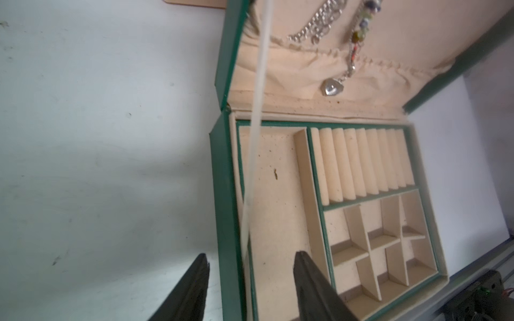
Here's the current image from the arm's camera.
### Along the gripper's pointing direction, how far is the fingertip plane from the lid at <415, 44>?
10.5 centimeters

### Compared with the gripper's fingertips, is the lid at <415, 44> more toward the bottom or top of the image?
top

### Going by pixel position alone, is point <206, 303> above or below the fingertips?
below

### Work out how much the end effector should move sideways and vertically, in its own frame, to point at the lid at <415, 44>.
12.9 centimeters to the right, 9.9 centimeters up

